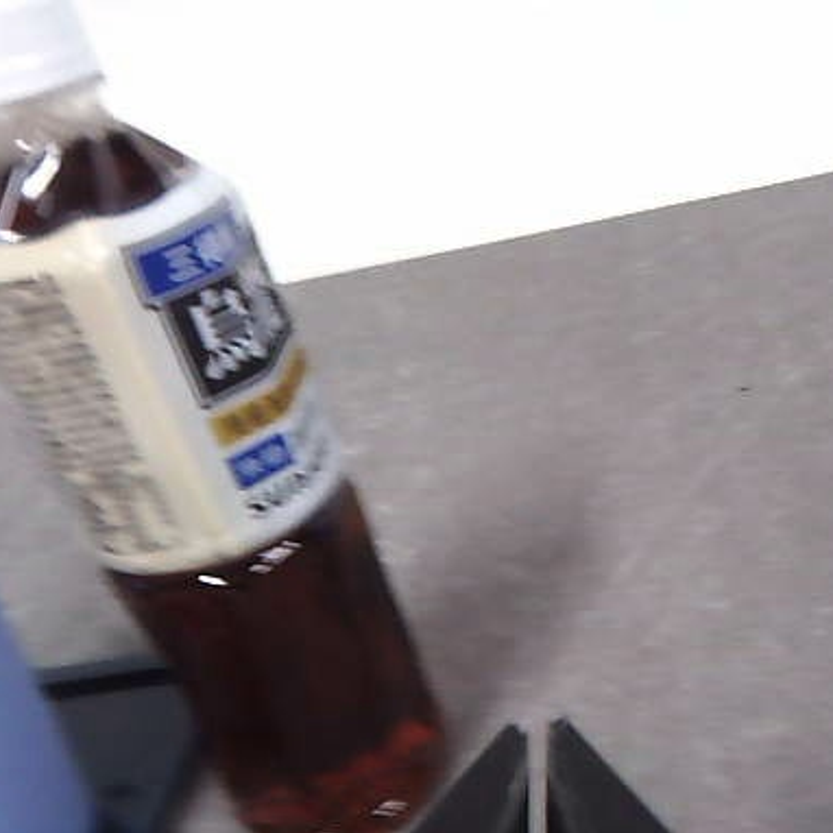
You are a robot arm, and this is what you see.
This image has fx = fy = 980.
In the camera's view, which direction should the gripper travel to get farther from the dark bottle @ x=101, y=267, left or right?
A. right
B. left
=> A. right
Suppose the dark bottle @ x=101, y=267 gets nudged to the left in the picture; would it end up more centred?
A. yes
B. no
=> B. no
